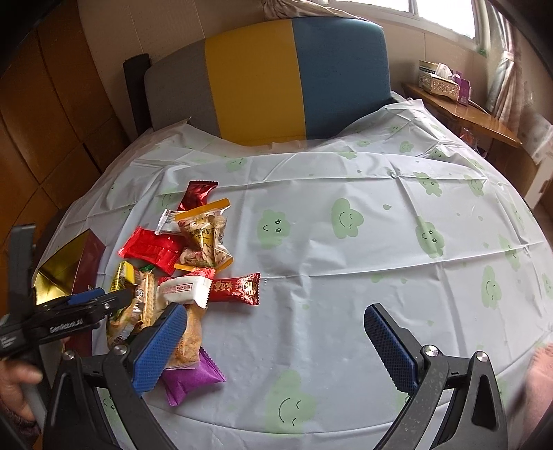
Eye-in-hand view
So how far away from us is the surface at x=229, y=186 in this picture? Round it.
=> 0.34 meters
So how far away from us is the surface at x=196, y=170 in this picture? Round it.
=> 0.41 meters
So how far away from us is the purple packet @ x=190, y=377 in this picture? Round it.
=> 0.15 meters
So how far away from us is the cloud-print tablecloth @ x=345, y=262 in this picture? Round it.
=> 0.23 meters
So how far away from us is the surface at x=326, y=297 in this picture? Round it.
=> 0.21 meters
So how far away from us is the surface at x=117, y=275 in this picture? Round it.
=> 0.21 meters
